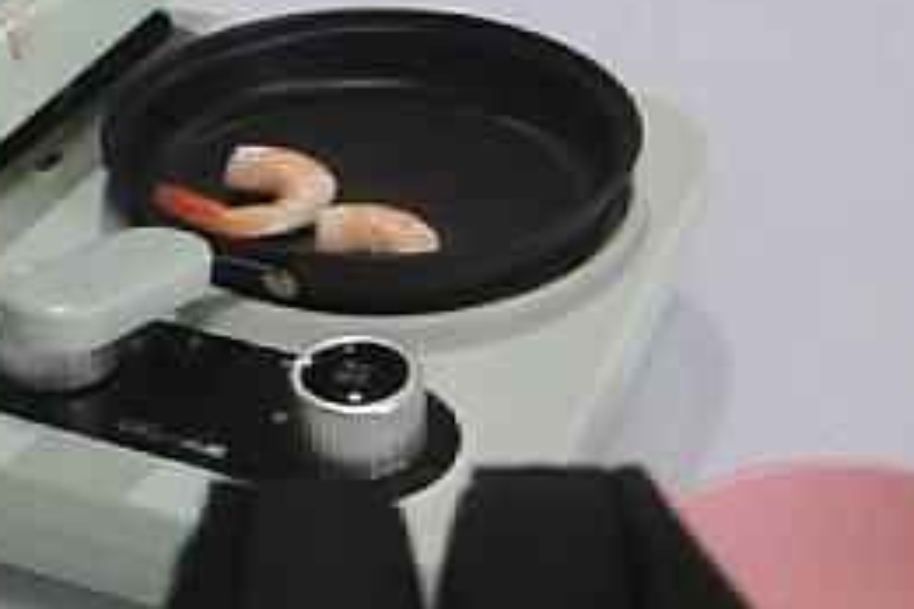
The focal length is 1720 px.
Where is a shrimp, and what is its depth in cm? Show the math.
Pixel: (355, 225)
Edge pixels: (316, 229), (432, 229)
Size in pixels = 432 - 316 = 116 px
Actual size: about 3.4 cm
Distance = focal length * actual size / size in pixels = 1720 * 3.4 / 116 = 50.4 cm
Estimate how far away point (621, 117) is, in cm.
53.0
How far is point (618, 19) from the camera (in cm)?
78.3
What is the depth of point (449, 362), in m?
0.447
